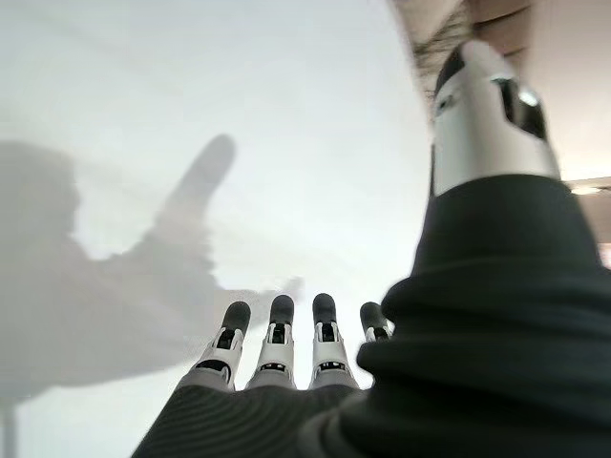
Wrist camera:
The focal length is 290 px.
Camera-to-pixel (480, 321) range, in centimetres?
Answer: It's roughly 5.3 cm from the lens.
